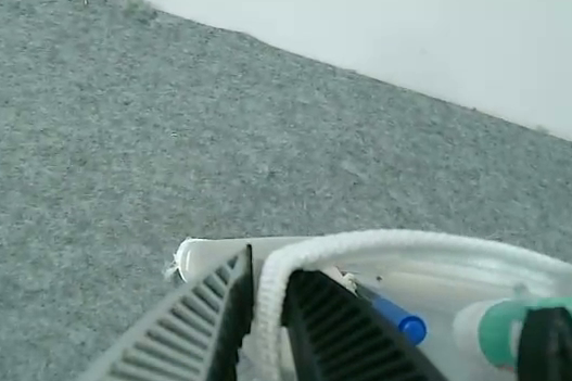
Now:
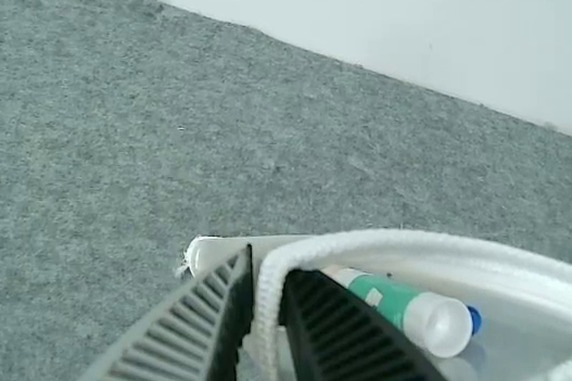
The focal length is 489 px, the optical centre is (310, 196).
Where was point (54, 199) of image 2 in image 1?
[48, 206]
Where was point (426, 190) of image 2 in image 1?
[419, 194]
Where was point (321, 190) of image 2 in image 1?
[315, 195]
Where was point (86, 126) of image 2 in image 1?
[80, 133]
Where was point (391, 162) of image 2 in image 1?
[384, 166]
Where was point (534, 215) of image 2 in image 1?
[527, 218]
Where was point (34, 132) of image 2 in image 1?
[28, 139]
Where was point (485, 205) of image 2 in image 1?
[478, 208]
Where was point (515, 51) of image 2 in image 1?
[506, 55]
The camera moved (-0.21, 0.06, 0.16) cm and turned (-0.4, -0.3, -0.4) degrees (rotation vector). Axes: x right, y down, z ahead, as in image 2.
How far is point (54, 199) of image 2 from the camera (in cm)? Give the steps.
Match in image 1: (48, 206)
Lens distortion: small
With the camera's turn undone = (48, 206) rotated by (0.4, 0.3, 0.4) degrees = (51, 201)
Shift in x = 51 - 54 = -3 px, too small to triangulate
Estimated depth ~ 29.1 cm
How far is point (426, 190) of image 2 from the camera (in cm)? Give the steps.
Match in image 1: (419, 194)
Lens distortion: small
With the camera's turn undone = (419, 194) rotated by (0.4, 0.3, 0.4) degrees = (422, 191)
Shift in x = 422 - 426 = -4 px, too small to triangulate
Estimated depth ~ 35.0 cm
